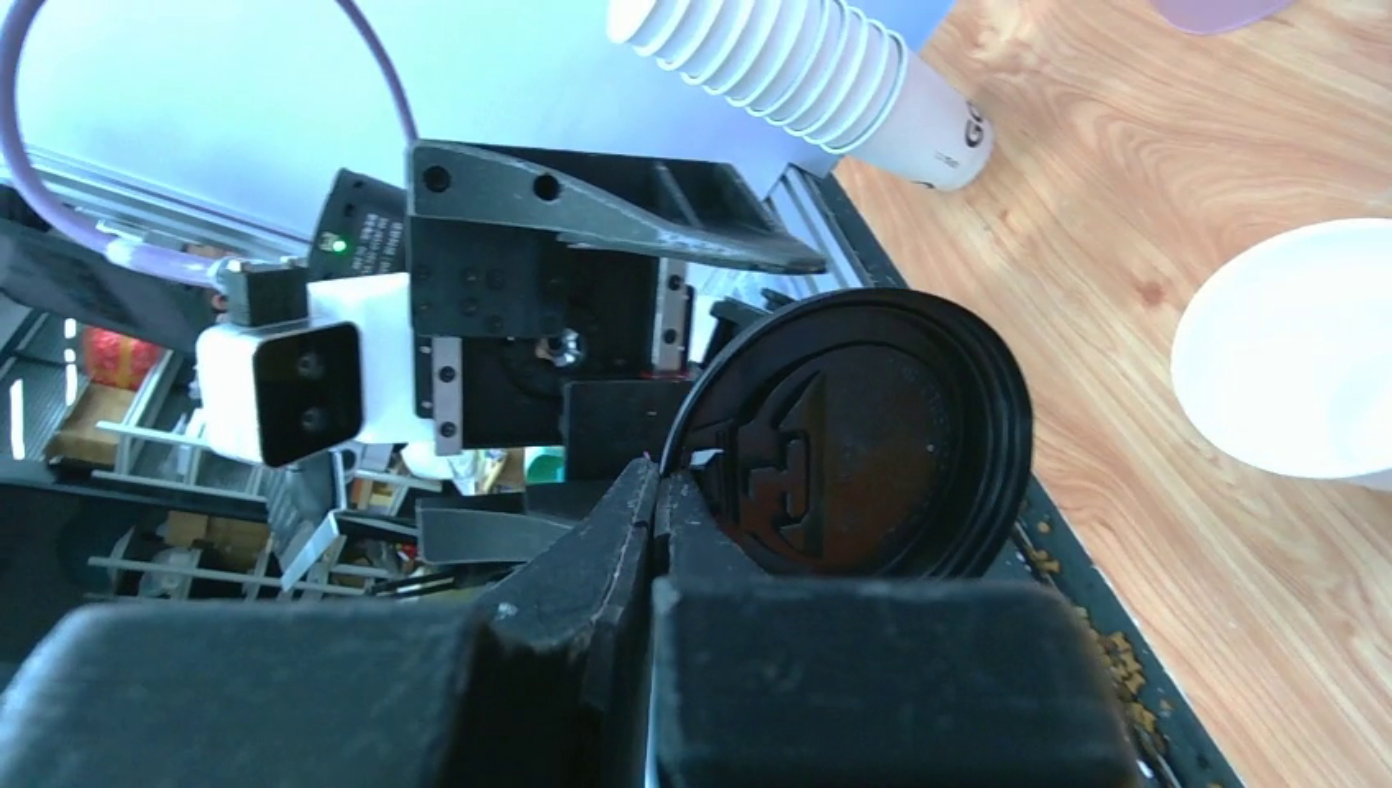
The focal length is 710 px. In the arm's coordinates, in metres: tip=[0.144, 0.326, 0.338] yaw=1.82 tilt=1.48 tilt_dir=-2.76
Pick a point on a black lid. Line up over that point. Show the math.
Black lid: at (857, 406)
Where the gripper would land: (1302, 641)
Gap right in the picture ≈ 0.024 m (measured parallel to the ground, though from here the point appears left of the landing spot)
Gap up in the picture ≈ 0.017 m
Picture right, in the arm's axes = (cos(yaw), sin(yaw)) = (cos(1.82), sin(1.82)) = (-0.247, 0.969)
Picture up, in the arm's axes = (-sin(yaw), cos(yaw)) = (-0.969, -0.247)
Move = gap right · picture right + gap up · picture up = 0.024 · (-0.247, 0.969) + 0.017 · (-0.969, -0.247) = (-0.022, 0.019) m
Target = tip + move = (0.144, 0.326) + (-0.022, 0.019) = (0.122, 0.345) m
Length of the move = √((-0.022)² + 0.019²) = 0.029 m
Lined up to begin with (within 0.02 m)? 0.029 ≥ 0.02, so no
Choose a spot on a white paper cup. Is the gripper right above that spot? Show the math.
White paper cup: at (1282, 337)
Where the gripper would land: (1302, 641)
Gap right in the picture ≈ 0.058 m (measured parallel to the ground, though from here the point appears left of the landing spot)
Gap up in the picture ≈ 0.095 m
Picture right, in the arm's axes = (cos(yaw), sin(yaw)) = (cos(1.82), sin(1.82)) = (-0.247, 0.969)
Picture up, in the arm's axes = (-sin(yaw), cos(yaw)) = (-0.969, -0.247)
Move = gap right · picture right + gap up · picture up = 0.058 · (-0.247, 0.969) + 0.095 · (-0.969, -0.247) = (-0.106, 0.033) m
Target = tip + move = (0.144, 0.326) + (-0.106, 0.033) = (0.038, 0.359) m
Length of the move = √((-0.106)² + 0.033²) = 0.111 m
Lined up (within 0.02 m)? 0.111 ≥ 0.02, so no
